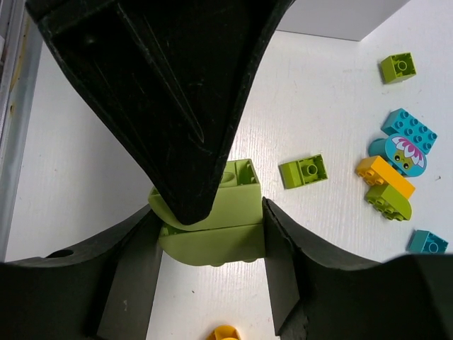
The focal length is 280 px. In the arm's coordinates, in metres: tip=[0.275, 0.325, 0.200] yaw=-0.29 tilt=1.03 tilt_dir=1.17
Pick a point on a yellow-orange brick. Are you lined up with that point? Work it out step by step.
Yellow-orange brick: pixel (376, 171)
Spot straight below the gripper: (215, 205)
Error right in the image ≈ 0.217 m
Error up in the image ≈ 0.044 m
Image right, in the arm's axes = (cos(yaw), sin(yaw)) = (cos(-0.29), sin(-0.29)) = (0.958, -0.286)
Image up, in the arm's axes = (-sin(yaw), cos(yaw)) = (0.286, 0.958)
Move = error right · image right + error up · image up = 0.217 · (0.958, -0.286) + 0.044 · (0.286, 0.958) = (0.220, -0.020) m
New position = tip + move = (0.275, 0.325) + (0.220, -0.020) = (0.495, 0.305) m
Length of the move = √(0.220² + (-0.020)²) = 0.221 m
Lined up (within 0.02 m)? 0.221 ≥ 0.02, so no
